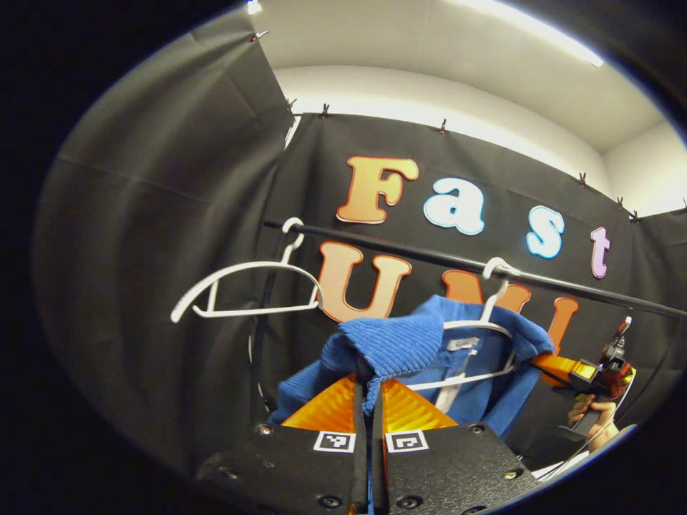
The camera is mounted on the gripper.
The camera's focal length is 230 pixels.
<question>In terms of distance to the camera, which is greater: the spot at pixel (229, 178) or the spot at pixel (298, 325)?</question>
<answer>Of the spot at pixel (229, 178) and the spot at pixel (298, 325), the one farther from the camera is the spot at pixel (298, 325).</answer>
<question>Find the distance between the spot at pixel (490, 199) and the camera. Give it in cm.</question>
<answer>The spot at pixel (490, 199) appears at a camera distance of 68.7 centimeters.</answer>
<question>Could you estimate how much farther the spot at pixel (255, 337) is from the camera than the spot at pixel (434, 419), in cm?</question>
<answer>Seen from the camera, the spot at pixel (255, 337) lies further off than the spot at pixel (434, 419) by about 31.8 centimeters.</answer>
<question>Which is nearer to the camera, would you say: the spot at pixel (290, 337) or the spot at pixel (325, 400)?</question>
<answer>Between the spot at pixel (290, 337) and the spot at pixel (325, 400), the one more in the foreground is the spot at pixel (325, 400).</answer>
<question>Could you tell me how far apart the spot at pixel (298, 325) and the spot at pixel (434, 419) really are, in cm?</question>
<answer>The distance of the spot at pixel (298, 325) from the spot at pixel (434, 419) is about 87.3 centimeters.</answer>
